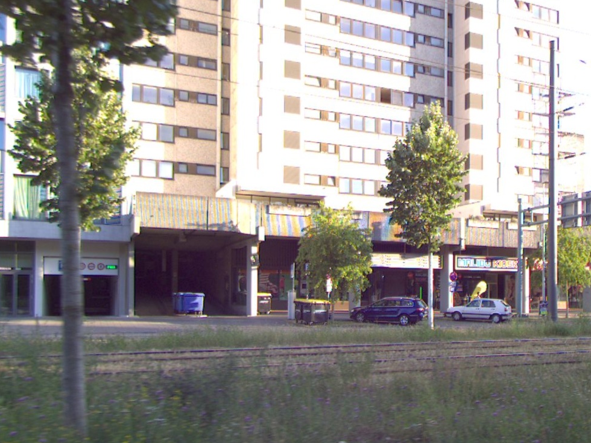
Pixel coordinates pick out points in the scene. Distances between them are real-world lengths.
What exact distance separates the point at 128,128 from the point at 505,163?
157ft

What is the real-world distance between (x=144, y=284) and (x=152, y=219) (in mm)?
19040

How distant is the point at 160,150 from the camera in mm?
48196

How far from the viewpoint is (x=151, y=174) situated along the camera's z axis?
47.7 metres

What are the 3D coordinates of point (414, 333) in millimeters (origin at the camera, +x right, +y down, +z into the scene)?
(3273, 2937, 15937)

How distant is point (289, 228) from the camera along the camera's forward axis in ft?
122

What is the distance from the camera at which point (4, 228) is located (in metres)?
33.3

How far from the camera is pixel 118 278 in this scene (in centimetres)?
3678

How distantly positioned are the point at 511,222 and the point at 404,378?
39309 mm

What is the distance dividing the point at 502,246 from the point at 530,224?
4176 mm

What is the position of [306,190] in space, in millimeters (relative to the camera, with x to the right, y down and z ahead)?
(868, -2224, 44892)

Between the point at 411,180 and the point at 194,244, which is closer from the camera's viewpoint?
the point at 411,180

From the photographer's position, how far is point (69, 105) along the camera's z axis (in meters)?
4.59

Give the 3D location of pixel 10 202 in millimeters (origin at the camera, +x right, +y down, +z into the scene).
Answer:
(-15184, -852, 33988)

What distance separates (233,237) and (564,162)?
3837cm

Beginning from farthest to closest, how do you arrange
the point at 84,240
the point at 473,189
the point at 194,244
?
the point at 473,189 > the point at 194,244 > the point at 84,240

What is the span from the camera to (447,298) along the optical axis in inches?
1667

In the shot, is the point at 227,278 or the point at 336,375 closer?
the point at 336,375

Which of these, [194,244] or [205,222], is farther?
[194,244]

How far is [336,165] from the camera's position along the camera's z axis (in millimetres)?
53003

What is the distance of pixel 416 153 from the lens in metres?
17.5

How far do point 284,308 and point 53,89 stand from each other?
35064mm

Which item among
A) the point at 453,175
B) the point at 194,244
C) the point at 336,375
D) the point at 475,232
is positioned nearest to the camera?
the point at 336,375
